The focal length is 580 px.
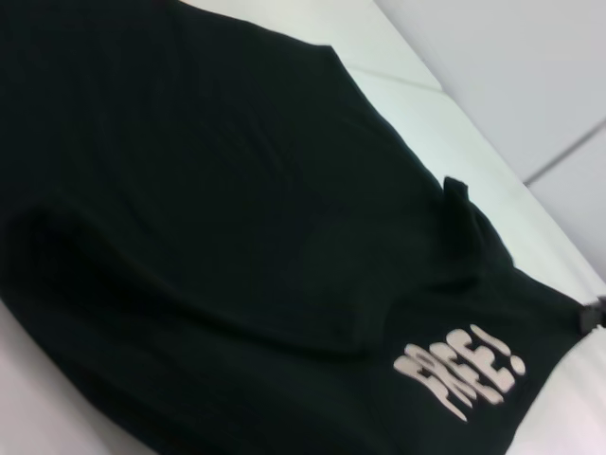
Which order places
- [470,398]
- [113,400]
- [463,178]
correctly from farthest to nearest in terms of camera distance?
[463,178] > [470,398] > [113,400]

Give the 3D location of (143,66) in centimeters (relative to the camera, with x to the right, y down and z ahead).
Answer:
(-10.3, -11.1, 39.3)

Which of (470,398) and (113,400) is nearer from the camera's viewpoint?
(113,400)

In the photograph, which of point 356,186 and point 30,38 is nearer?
point 30,38

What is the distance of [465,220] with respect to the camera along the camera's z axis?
54.1 centimetres

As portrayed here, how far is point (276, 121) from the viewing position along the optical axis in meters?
0.459

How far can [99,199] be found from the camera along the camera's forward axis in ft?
0.954

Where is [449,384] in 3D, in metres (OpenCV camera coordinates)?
(0.099, 0.100, 0.378)

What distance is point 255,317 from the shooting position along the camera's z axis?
12.08 inches

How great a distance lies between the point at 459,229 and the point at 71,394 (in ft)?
1.308

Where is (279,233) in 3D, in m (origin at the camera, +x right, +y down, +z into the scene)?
(-0.011, 0.002, 0.372)

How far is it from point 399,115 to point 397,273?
1.083 feet

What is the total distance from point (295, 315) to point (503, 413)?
0.579 feet

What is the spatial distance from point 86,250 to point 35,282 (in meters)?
0.025

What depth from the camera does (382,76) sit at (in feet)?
2.502

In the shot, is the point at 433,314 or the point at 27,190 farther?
the point at 433,314

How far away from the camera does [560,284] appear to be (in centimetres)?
70.0

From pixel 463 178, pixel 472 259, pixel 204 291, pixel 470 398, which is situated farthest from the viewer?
pixel 463 178

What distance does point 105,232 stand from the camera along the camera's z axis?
27.2 cm

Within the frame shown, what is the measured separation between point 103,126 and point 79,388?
6.28 inches

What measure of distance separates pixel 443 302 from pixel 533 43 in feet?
1.944

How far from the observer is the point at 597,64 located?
32.44 inches

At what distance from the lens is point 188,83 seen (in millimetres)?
414
